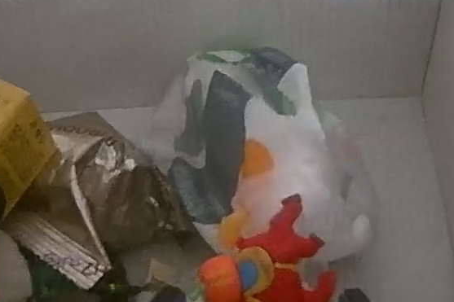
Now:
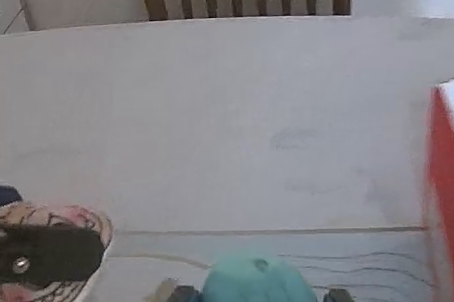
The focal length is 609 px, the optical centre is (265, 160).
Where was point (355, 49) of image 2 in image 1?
out of view
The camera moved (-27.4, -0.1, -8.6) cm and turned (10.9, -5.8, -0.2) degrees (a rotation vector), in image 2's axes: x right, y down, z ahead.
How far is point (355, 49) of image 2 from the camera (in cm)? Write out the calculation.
Match in image 1: out of view, so can't triangulate
Estimated depth: about 57.6 cm
